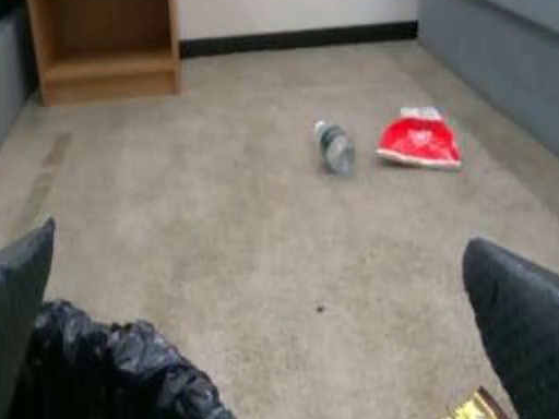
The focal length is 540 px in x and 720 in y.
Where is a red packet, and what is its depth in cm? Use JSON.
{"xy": [419, 139], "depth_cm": 110.7}
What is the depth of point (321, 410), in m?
0.636
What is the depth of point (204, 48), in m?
1.843
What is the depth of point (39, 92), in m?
1.651
